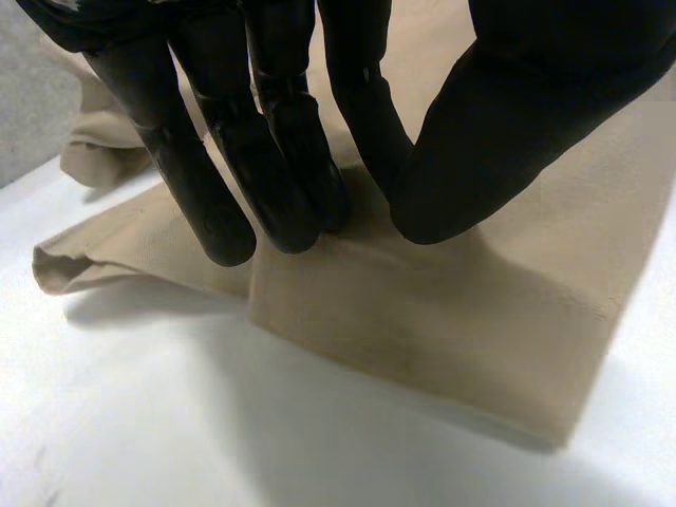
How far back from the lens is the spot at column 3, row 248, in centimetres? 33.4
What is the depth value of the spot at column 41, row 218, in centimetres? 36.7
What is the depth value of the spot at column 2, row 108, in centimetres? 54.4
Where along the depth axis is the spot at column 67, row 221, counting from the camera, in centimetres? 33.2
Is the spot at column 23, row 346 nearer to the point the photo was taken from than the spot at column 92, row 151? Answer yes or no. yes
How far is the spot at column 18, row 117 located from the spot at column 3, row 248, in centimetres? 33.0
